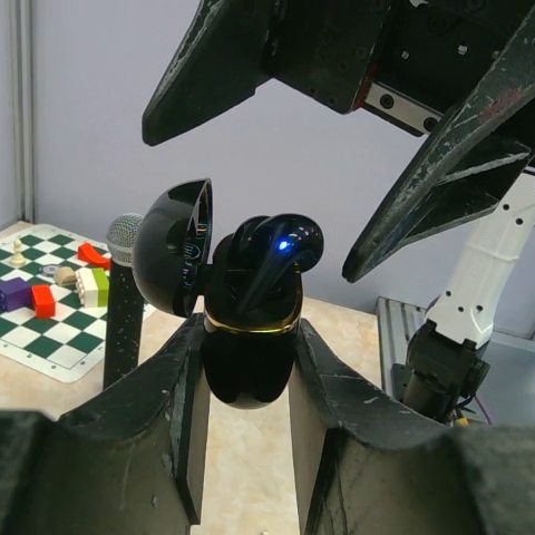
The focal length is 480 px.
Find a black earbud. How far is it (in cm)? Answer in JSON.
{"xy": [276, 245], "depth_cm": 11.2}
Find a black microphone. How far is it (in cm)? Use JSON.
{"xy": [126, 301], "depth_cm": 51.1}
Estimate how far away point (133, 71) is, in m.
0.835
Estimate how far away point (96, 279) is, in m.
0.744
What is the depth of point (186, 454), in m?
0.090
